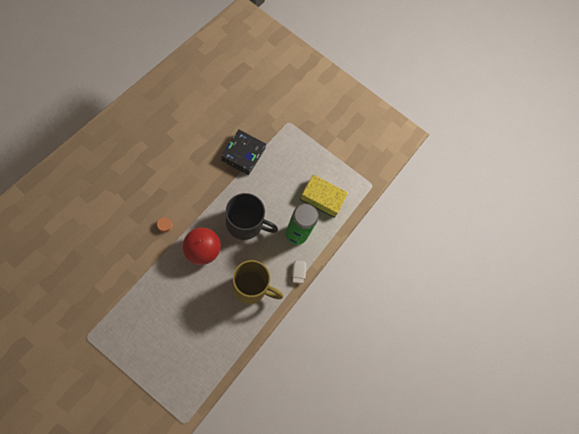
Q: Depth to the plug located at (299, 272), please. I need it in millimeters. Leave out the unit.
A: 962
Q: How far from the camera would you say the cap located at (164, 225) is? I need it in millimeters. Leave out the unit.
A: 961
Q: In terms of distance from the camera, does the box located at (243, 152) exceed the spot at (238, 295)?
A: yes
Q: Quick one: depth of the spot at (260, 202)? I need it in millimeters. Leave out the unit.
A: 949
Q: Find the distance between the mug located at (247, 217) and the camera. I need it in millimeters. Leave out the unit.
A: 1002
